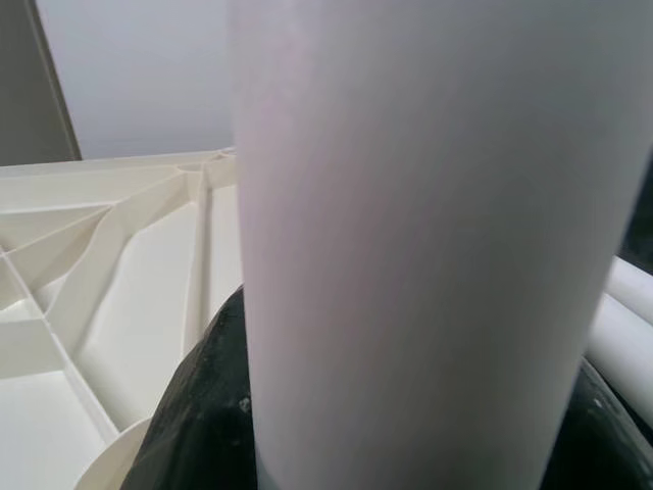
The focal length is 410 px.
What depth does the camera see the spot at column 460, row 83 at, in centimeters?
I'd estimate 4.1cm.
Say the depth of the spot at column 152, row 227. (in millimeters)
About 360mm.
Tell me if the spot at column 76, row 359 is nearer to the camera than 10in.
Yes.
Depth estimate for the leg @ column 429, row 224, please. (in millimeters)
Around 45mm.
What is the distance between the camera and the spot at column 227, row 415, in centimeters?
That's 5.7cm.
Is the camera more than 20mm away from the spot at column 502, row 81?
Yes.
